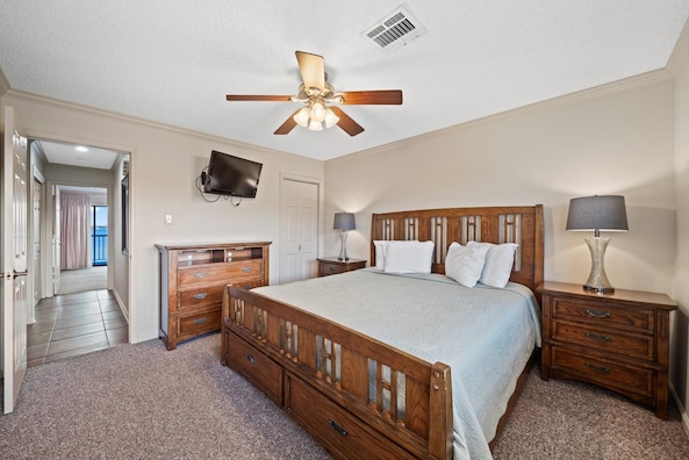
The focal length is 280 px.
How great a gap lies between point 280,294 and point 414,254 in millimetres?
1676

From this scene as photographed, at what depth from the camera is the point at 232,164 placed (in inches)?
139

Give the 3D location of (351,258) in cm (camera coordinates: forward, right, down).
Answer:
(457, 11, 45)

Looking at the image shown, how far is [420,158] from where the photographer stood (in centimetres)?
373

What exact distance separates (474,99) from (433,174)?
1.09 metres

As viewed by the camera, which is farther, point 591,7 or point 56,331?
point 56,331

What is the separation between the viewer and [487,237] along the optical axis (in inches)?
121

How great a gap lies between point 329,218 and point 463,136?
2561 millimetres

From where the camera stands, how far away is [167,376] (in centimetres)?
245

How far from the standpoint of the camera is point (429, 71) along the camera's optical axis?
2166mm

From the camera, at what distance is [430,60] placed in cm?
203

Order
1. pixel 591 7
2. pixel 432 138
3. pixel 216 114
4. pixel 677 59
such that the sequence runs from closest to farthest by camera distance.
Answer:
pixel 591 7 < pixel 677 59 < pixel 216 114 < pixel 432 138

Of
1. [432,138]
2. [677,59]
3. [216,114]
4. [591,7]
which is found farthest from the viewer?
[432,138]

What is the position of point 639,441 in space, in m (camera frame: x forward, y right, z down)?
(1.71, 1.74, 1.25)

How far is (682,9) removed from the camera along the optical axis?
1.58m

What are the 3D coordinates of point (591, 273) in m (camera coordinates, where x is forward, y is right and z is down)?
(2.35, 2.03, 0.35)

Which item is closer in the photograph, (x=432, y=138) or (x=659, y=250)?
(x=659, y=250)

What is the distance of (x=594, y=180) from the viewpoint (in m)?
2.52

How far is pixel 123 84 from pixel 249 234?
2.25 m

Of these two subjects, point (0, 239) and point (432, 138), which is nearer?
point (0, 239)

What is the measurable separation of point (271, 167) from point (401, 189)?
6.57 feet

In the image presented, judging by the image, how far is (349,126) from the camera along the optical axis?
2459 millimetres

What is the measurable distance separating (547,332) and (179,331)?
11.5ft
